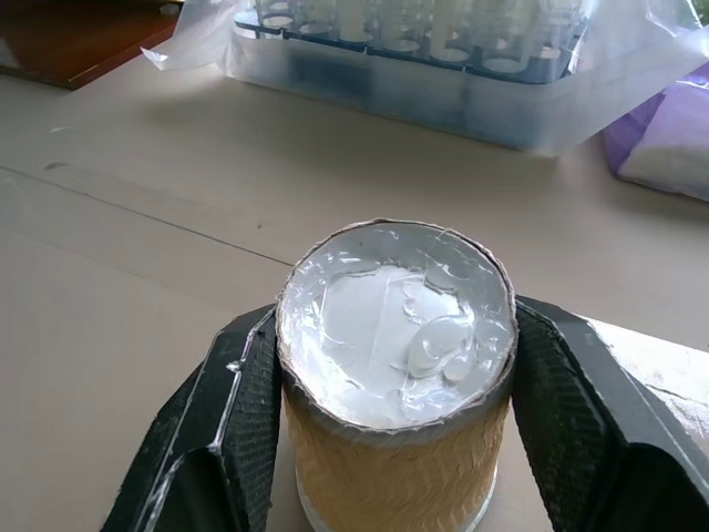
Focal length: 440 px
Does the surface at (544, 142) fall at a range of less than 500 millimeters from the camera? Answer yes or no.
Yes
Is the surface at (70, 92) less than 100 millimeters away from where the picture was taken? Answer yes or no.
No
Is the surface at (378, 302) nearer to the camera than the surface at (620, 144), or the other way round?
The surface at (378, 302)
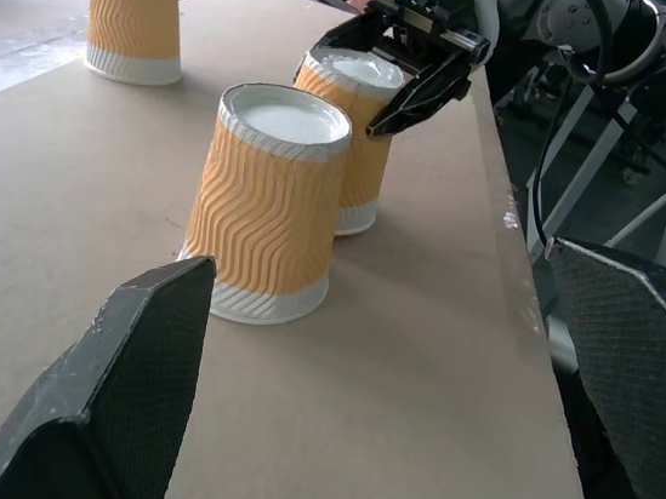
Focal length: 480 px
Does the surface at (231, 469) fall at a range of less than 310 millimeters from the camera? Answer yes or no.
Yes
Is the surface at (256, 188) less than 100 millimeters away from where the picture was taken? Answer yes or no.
No
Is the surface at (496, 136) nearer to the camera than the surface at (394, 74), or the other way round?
The surface at (394, 74)
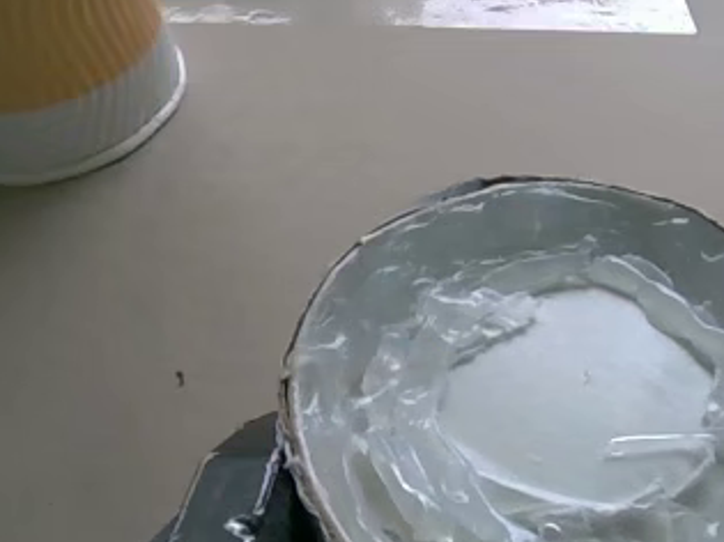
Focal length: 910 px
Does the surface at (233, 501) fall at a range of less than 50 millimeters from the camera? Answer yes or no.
No
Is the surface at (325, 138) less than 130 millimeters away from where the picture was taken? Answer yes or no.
No
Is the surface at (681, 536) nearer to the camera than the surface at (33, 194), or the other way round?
The surface at (681, 536)
